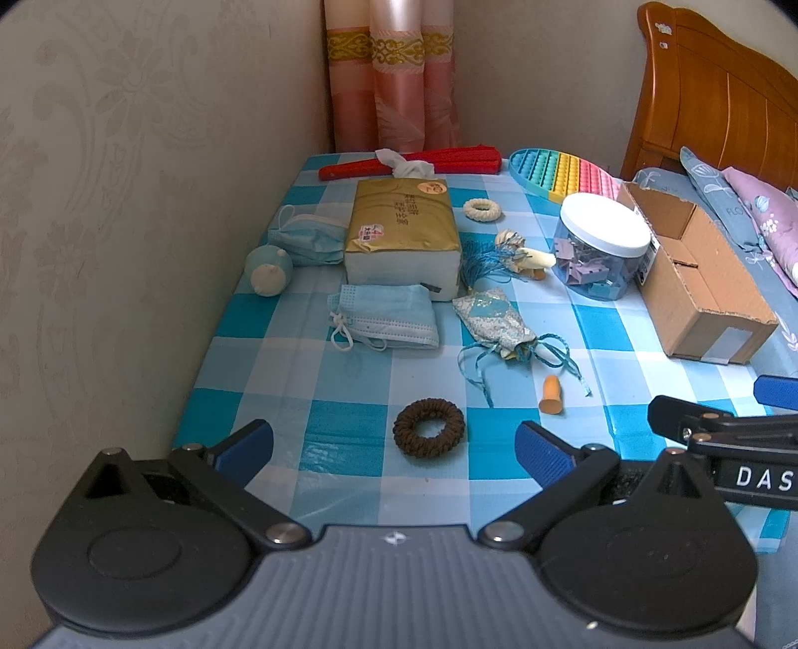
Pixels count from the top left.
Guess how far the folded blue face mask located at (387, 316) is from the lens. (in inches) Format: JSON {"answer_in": 11.3}
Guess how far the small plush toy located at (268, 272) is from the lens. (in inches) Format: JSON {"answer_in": 12.4}
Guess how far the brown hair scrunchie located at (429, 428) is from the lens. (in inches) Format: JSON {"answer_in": 9.9}
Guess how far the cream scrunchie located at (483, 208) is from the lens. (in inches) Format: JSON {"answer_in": 17.3}
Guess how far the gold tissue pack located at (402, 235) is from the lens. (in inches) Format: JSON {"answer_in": 11.8}
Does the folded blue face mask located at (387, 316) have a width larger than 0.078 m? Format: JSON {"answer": false}
